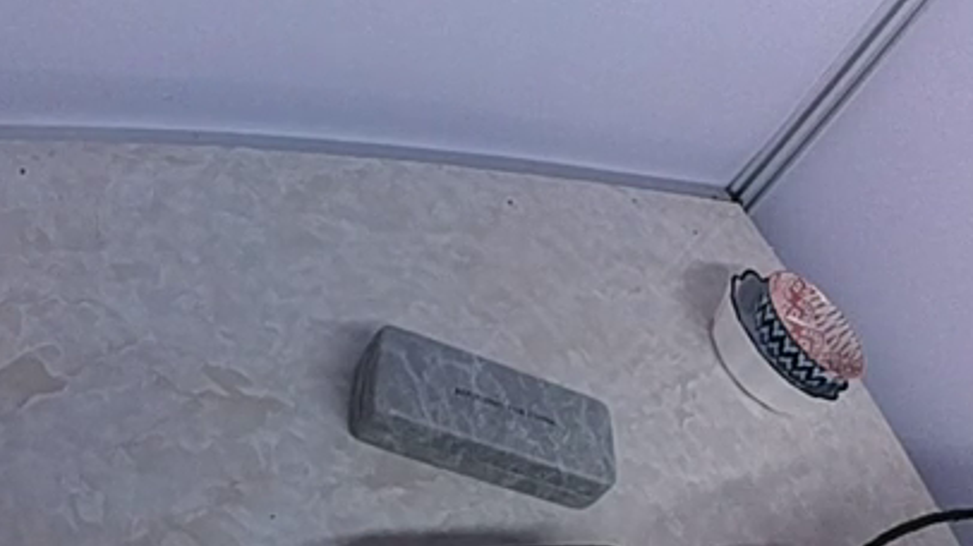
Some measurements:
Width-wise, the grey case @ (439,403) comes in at 7 cm.
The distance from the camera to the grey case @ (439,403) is 47 cm.
